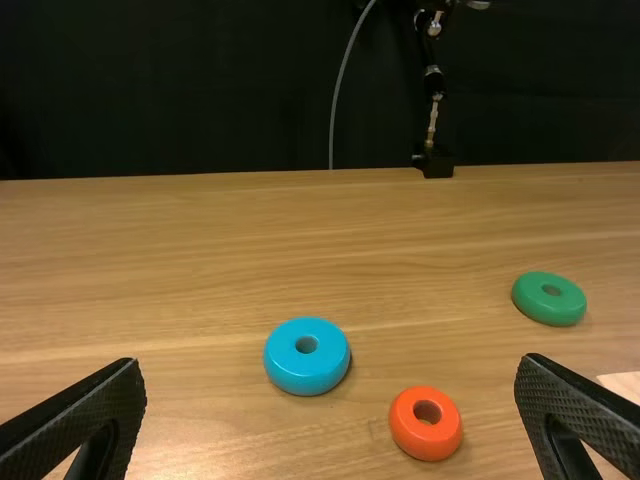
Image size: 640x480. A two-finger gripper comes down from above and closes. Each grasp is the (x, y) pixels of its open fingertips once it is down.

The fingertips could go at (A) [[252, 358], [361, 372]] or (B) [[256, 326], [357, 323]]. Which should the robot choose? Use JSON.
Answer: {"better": "A", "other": "slips"}

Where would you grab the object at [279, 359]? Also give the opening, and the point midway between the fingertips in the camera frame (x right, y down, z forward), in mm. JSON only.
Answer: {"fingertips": [[250, 361], [363, 361]], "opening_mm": 81, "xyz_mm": [-12, 89, 281]}

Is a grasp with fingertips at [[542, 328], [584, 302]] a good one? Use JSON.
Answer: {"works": true}

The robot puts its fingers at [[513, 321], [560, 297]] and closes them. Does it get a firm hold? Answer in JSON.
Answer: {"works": false, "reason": "finger_hits_object"}

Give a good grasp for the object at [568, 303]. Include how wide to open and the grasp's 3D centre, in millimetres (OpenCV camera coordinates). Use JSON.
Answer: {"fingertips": [[500, 286], [596, 323]], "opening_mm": 80, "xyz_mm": [196, 58, 343]}

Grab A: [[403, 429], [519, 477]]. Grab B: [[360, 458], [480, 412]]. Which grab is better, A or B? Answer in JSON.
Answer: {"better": "B", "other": "finger_hits_object"}

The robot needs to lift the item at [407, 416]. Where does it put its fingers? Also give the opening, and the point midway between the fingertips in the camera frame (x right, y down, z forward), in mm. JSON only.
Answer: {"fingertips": [[371, 411], [478, 454]], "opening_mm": 65, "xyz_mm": [60, 118, 236]}

